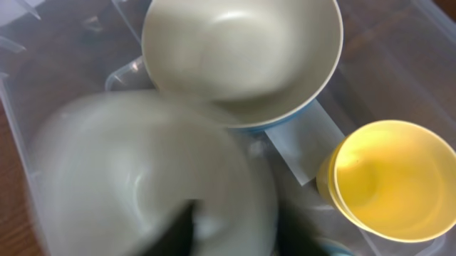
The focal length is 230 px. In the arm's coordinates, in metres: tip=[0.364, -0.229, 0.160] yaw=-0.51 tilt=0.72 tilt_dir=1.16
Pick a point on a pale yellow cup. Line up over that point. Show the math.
Pale yellow cup: pixel (387, 175)
Spot straight below the gripper: (241, 197)
Gap right in the picture ≈ 0.131 m
Gap up in the picture ≈ 0.022 m
Picture right, in the arm's axes = (cos(yaw), sin(yaw)) = (cos(-0.51), sin(-0.51)) = (0.873, -0.488)
Picture up, in the arm's axes = (-sin(yaw), cos(yaw)) = (0.488, 0.873)
Move = gap right × picture right + gap up × picture up = 0.131 × (0.873, -0.488) + 0.022 × (0.488, 0.873) = (0.125, -0.045) m
Target = tip + move = (0.364, -0.229) + (0.125, -0.045) = (0.489, -0.274) m
Length of the move = √(0.125² + (-0.045)²) = 0.133 m
Lined up before the move (within 0.02 m)? 0.133 ≥ 0.02, so no
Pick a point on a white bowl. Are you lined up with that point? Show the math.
White bowl: pixel (241, 54)
Spot straight below the gripper: (241, 197)
Gap right in the picture ≈ 0.002 m
Gap up in the picture ≈ 0.157 m
Picture right, in the arm's axes = (cos(yaw), sin(yaw)) = (cos(-0.51), sin(-0.51)) = (0.873, -0.488)
Picture up, in the arm's axes = (-sin(yaw), cos(yaw)) = (0.488, 0.873)
Move = gap right × picture right + gap up × picture up = 0.002 × (0.873, -0.488) + 0.157 × (0.488, 0.873) = (0.078, 0.136) m
Target = tip + move = (0.364, -0.229) + (0.078, 0.136) = (0.442, -0.093) m
Length of the move = √(0.078² + 0.136²) = 0.157 m
Lined up (within 0.02 m)? 0.157 ≥ 0.02, so no
